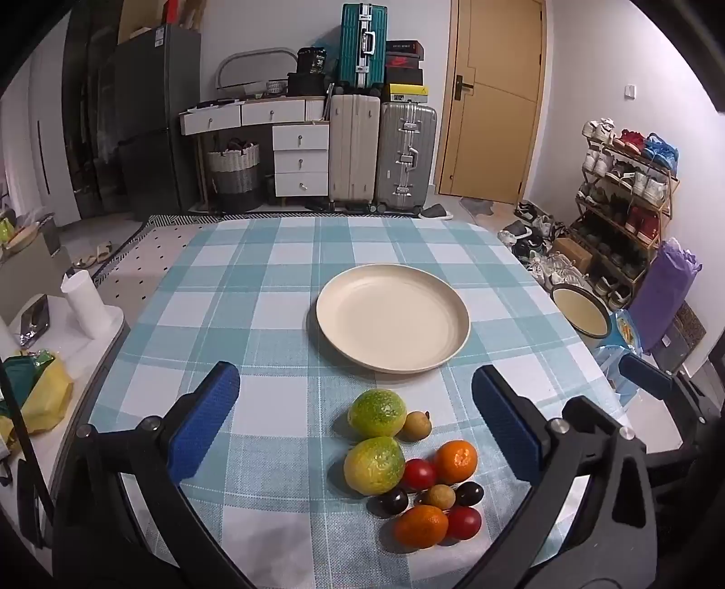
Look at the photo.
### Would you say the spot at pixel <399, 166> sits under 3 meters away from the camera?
Yes

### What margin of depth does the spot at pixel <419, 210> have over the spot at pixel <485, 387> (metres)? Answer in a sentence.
The difference in camera distance, the spot at pixel <419, 210> minus the spot at pixel <485, 387>, is 2.02 meters.

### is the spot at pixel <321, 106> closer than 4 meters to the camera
Yes

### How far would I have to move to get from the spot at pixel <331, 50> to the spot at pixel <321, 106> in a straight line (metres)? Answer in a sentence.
Taking depth into account, the spot at pixel <331, 50> and the spot at pixel <321, 106> are 0.52 meters apart.

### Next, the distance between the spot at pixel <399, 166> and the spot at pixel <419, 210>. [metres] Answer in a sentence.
distance from the spot at pixel <399, 166> to the spot at pixel <419, 210> is roughly 0.40 meters

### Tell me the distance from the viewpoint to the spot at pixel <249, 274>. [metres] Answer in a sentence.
The scene depth at the spot at pixel <249, 274> is 0.48 meters.

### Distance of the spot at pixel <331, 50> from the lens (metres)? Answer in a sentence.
The camera sees the spot at pixel <331, 50> at a depth of 1.54 meters.

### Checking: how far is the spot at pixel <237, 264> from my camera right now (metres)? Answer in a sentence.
The estimated depth of the spot at pixel <237, 264> from the camera is 0.50 meters.

